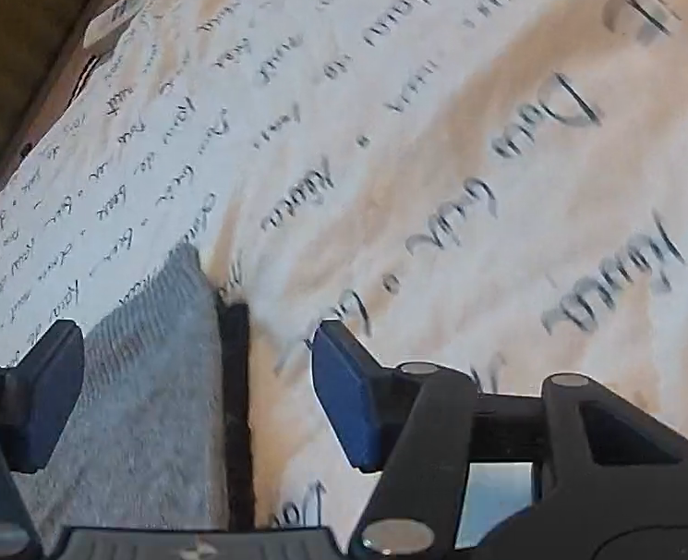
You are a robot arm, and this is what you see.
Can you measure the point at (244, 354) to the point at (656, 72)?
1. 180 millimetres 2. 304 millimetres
1. 180 millimetres
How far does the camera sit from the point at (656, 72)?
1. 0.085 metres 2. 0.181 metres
2. 0.181 metres
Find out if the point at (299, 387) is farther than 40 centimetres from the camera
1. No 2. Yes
1. No
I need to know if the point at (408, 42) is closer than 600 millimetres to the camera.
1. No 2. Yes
2. Yes
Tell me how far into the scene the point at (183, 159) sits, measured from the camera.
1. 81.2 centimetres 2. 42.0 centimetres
2. 42.0 centimetres
